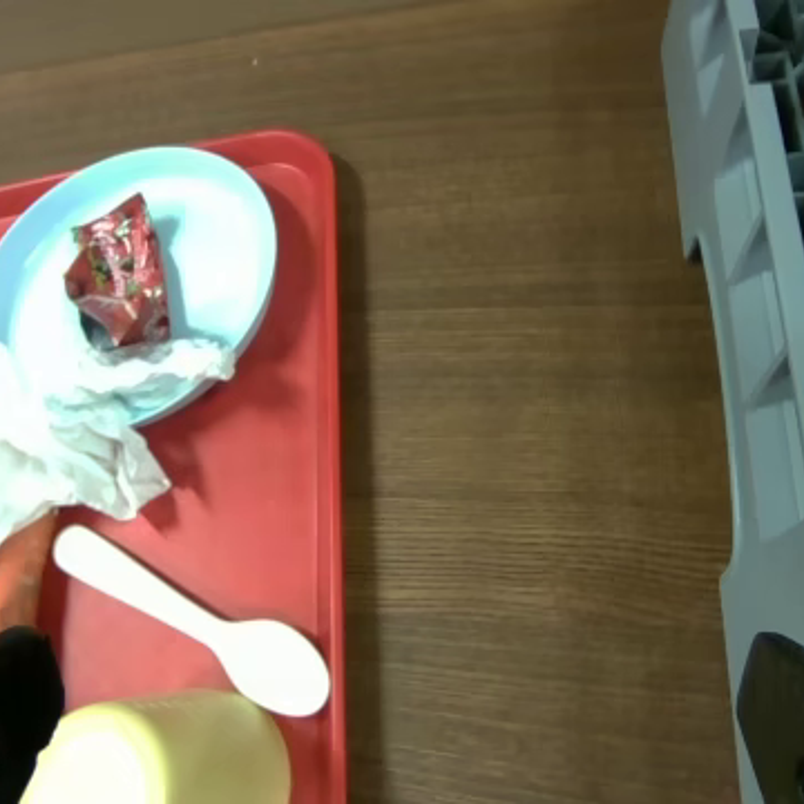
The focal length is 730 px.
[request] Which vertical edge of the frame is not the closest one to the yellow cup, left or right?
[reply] right
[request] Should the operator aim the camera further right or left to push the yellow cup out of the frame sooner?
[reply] right
